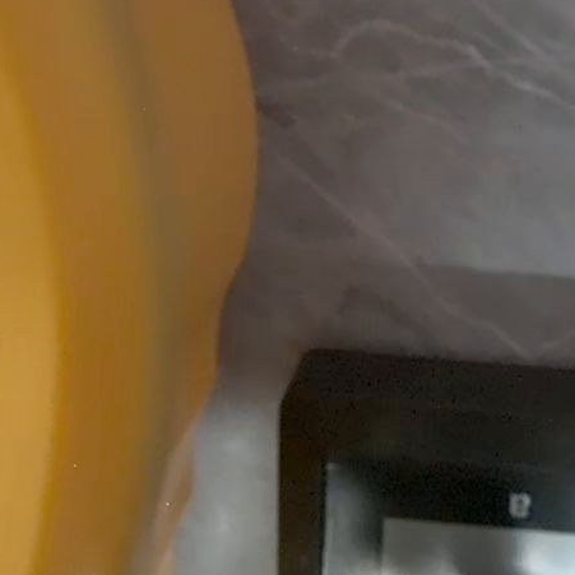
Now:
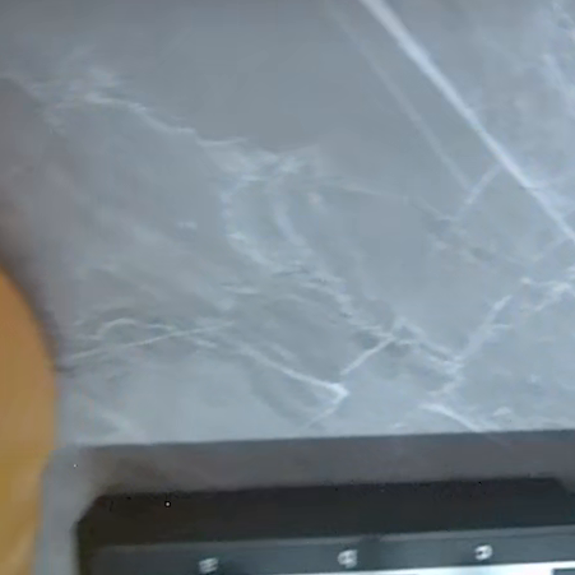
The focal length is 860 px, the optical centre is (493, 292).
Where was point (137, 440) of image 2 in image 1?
[386, 256]
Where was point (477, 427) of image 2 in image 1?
out of view
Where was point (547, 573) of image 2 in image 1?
out of view
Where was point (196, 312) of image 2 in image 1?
[523, 24]
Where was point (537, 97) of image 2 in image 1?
out of view
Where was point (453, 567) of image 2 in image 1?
out of view
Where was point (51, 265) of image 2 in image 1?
out of view
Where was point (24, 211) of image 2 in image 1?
out of view
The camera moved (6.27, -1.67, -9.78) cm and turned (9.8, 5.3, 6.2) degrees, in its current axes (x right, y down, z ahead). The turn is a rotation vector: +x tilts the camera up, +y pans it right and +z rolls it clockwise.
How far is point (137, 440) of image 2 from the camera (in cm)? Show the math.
In image 1: (386, 256)
Lens distortion: small, but non-square pixels can throw off triangulation
Estimated depth ≈ 20.9 cm
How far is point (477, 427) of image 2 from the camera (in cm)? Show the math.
In image 1: out of view, so can't triangulate
Estimated depth ≈ 21.7 cm
